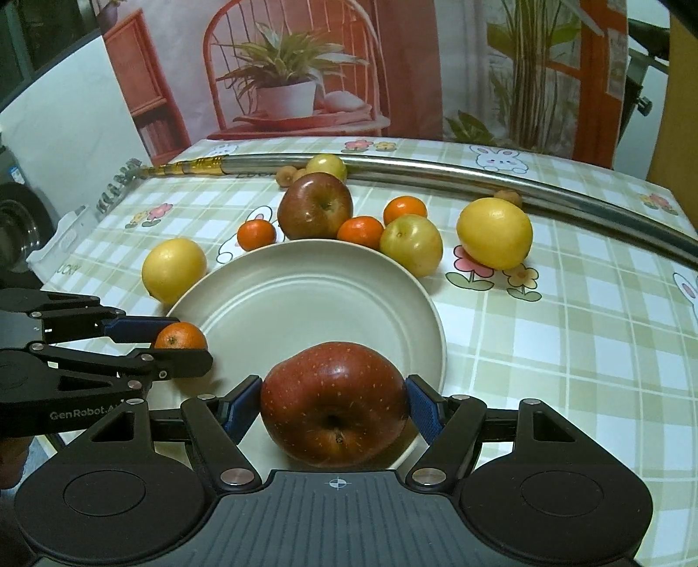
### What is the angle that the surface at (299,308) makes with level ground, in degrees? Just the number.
4

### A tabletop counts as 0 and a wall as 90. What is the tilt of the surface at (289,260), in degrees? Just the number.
47

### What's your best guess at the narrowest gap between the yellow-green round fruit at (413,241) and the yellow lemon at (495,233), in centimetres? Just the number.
2

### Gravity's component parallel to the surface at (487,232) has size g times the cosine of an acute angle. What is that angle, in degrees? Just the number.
40

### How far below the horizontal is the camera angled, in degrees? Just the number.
45

